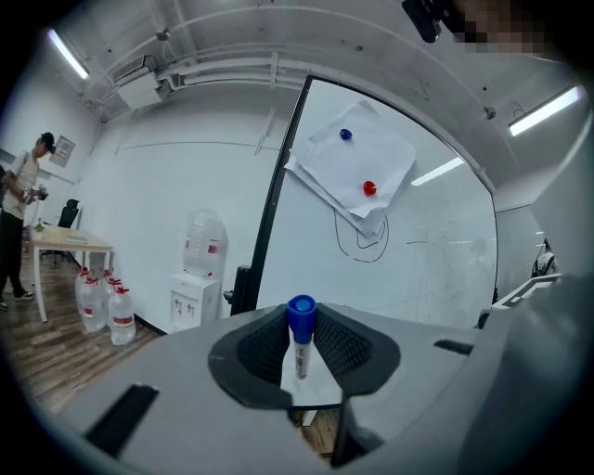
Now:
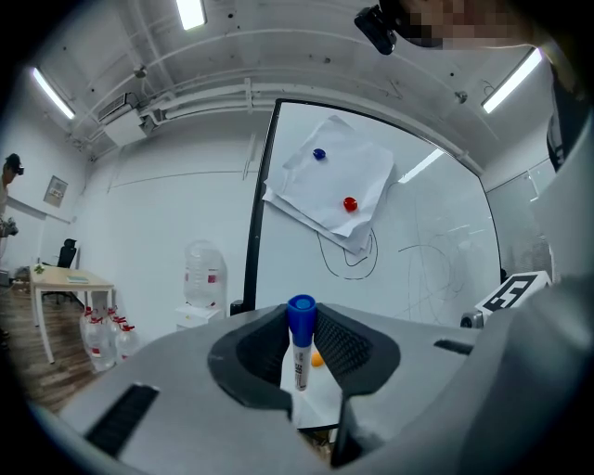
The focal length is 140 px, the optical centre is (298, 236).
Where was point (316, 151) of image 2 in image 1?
[342, 131]
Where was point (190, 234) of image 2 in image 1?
[195, 202]
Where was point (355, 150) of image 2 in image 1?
[380, 138]
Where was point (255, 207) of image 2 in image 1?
[275, 175]
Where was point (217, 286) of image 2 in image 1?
[217, 257]
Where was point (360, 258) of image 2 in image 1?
[371, 242]
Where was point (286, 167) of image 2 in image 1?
[311, 140]
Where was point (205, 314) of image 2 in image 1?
[201, 283]
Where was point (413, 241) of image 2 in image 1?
[422, 237]
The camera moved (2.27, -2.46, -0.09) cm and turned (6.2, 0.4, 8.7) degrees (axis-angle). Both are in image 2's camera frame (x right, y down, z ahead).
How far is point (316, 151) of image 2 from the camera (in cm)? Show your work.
In image 1: (342, 131)
Lens distortion: too large to triangulate
Depth by eye ≈ 28.8 cm
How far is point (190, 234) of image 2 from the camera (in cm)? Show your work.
In image 1: (195, 202)
Lens distortion: too large to triangulate
Depth by eye ≈ 114.5 cm
